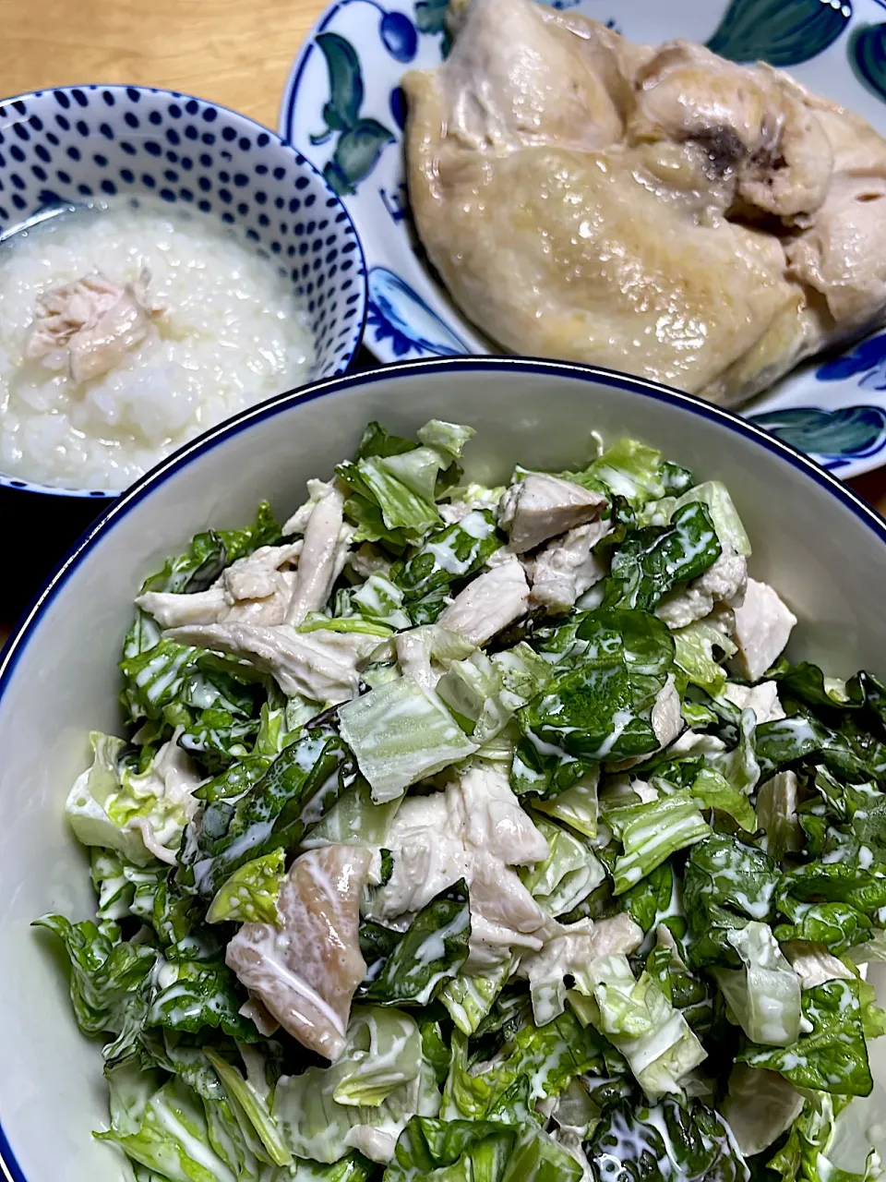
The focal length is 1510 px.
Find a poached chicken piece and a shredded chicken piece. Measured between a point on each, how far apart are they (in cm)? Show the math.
Poached chicken piece: pixel (308, 946), depth ≈ 33.4 cm
Shredded chicken piece: pixel (290, 657), depth ≈ 37.9 cm
Gap across the image ≈ 6.3 cm
Depth gap = 37.9 − 33.4 = 4.5 cm
Distance = √(gap across the image² + depth gap²) = √(6.3² + 4.5²) = 7.7 cm
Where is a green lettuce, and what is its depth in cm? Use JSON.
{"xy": [594, 699], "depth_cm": 36.2}
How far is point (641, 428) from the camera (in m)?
0.421
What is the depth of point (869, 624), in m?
0.407
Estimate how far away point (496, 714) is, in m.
0.366
